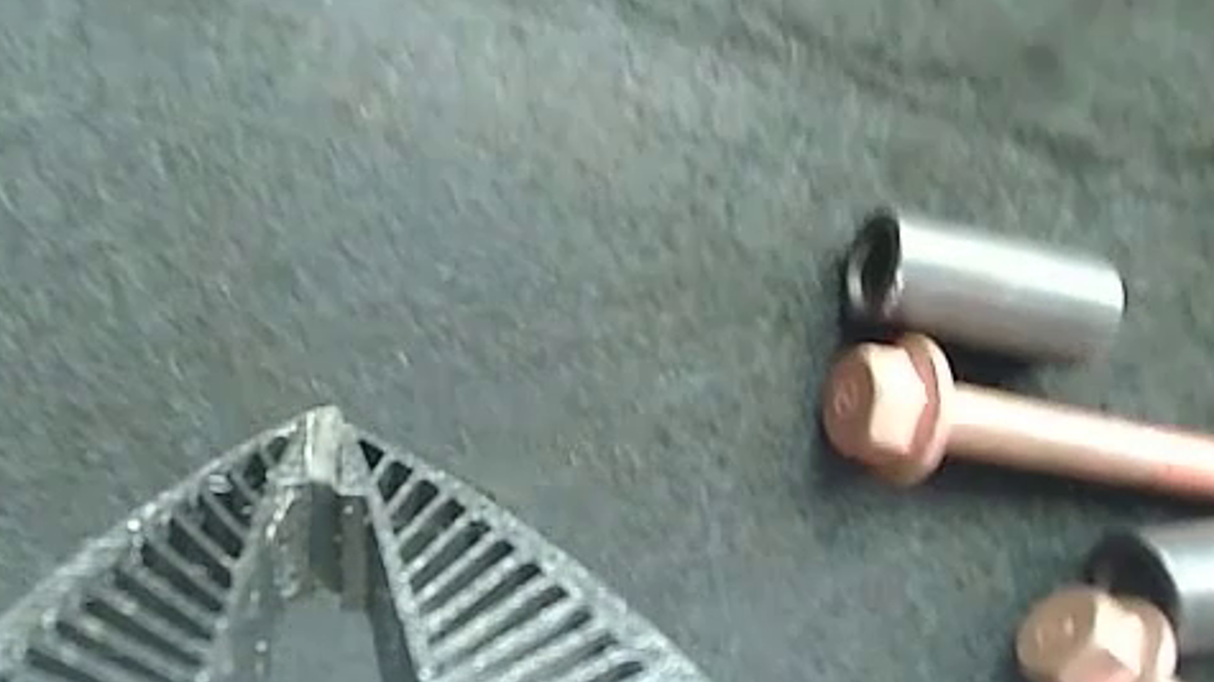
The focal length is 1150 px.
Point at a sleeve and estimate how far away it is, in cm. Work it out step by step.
Location: (985, 287)
Edge pixels: (970, 348), (995, 233)
Size in pixels = sqrt((995 - 970)^2 + (348 - 233)^2) = 118 px
Physical size ≈ 1.8 cm
Distance from the camera = focal length * physical size / size in pixels = 1150 * 1.8 / 118 = 17.5 cm
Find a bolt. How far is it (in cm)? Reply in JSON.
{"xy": [1049, 430], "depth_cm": 17.2}
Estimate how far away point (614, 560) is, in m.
0.167
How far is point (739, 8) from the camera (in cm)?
20.4
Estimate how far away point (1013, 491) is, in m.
0.176
